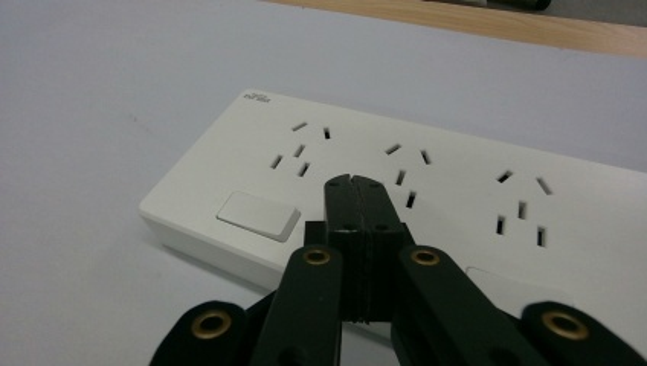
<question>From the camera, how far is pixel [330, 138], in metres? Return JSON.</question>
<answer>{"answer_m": 0.15}</answer>
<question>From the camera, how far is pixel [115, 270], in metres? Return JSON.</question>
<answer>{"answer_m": 0.14}</answer>
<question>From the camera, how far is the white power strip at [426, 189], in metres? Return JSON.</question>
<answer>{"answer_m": 0.12}</answer>
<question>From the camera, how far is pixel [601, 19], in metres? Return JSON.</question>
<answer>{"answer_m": 1.46}</answer>
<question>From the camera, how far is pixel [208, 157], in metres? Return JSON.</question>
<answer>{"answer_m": 0.14}</answer>
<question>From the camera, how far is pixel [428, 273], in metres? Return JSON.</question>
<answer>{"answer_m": 0.07}</answer>
